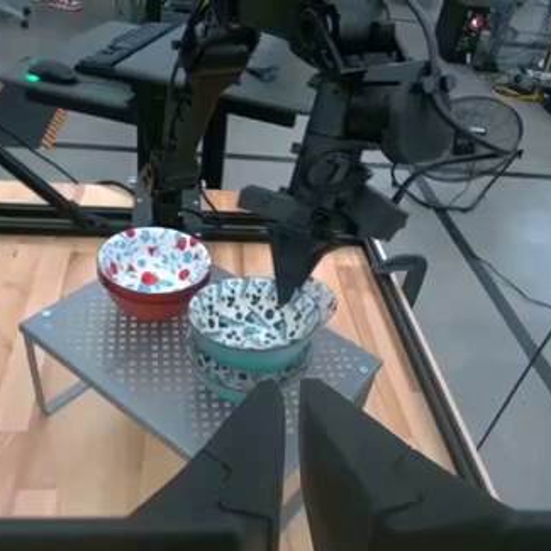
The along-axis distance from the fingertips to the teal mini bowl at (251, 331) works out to 36.0 cm.
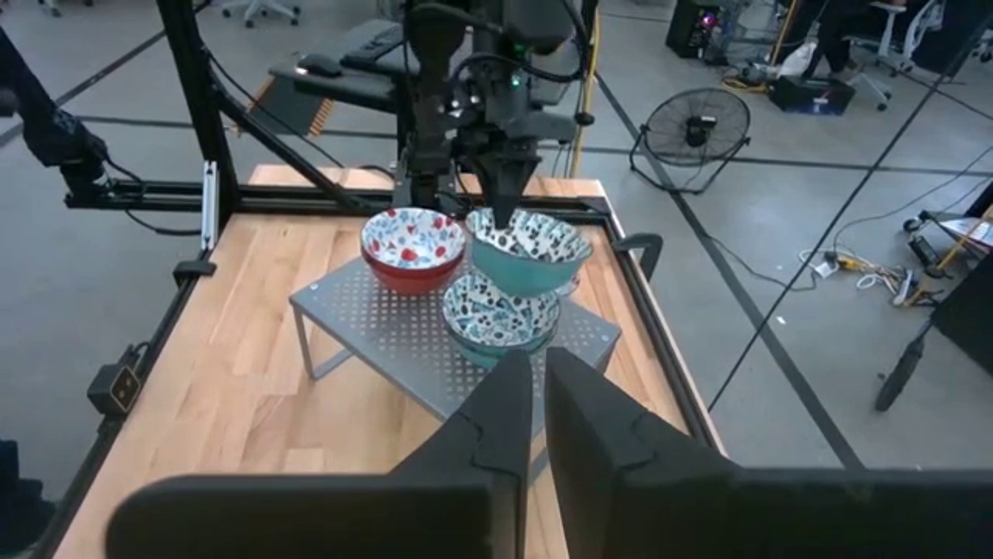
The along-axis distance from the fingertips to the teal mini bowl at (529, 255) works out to 38.4 cm.
